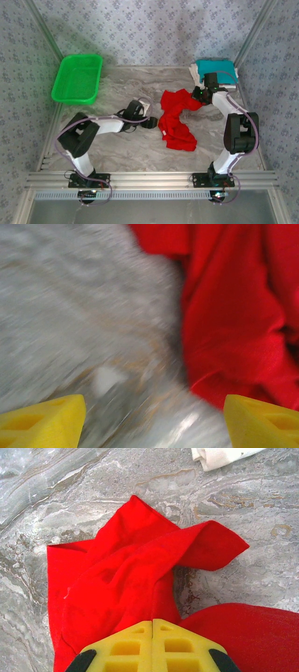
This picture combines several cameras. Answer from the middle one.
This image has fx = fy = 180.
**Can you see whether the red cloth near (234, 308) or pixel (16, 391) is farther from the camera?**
the red cloth near (234, 308)

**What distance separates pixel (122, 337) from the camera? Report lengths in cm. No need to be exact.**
13 cm

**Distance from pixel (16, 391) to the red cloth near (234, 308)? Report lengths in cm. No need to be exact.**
14 cm

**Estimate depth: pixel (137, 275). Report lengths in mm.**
145 mm

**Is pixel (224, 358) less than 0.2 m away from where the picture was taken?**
yes

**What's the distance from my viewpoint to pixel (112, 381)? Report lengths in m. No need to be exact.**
0.12 m

